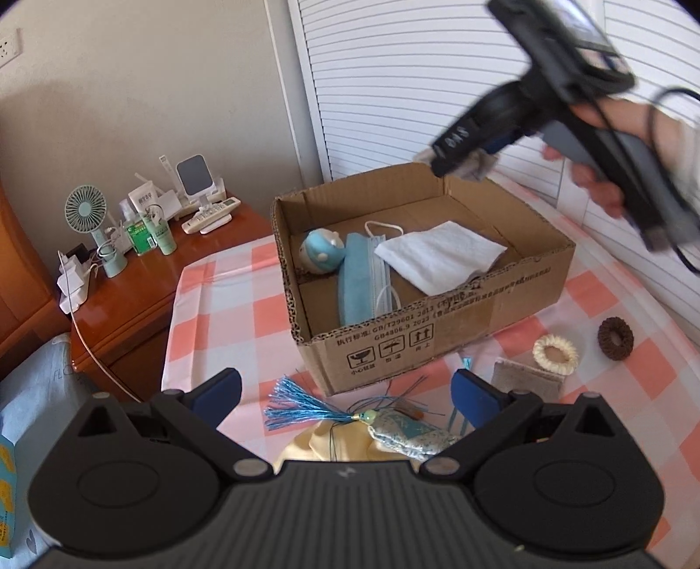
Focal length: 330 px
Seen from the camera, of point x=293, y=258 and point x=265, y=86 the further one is point x=265, y=86.
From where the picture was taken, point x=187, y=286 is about 41.2 centimeters away.
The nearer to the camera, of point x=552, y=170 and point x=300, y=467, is point x=300, y=467.
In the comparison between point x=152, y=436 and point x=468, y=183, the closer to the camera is point x=152, y=436.
